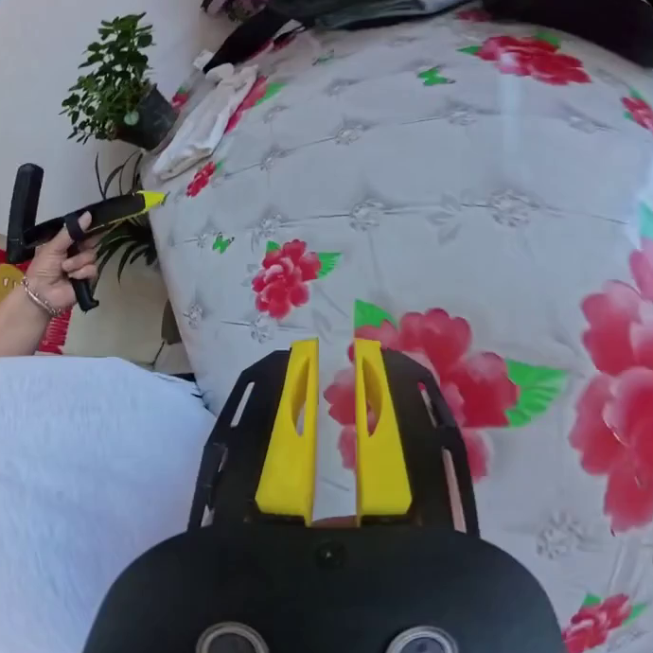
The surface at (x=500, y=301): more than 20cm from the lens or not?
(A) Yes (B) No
B

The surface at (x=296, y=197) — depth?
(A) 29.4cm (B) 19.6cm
B

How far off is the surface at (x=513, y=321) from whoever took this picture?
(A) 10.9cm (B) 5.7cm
A

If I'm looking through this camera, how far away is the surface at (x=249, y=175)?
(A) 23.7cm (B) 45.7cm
A

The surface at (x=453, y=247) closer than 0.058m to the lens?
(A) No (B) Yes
A

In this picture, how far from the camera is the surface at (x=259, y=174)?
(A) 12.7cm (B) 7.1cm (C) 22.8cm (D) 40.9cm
C

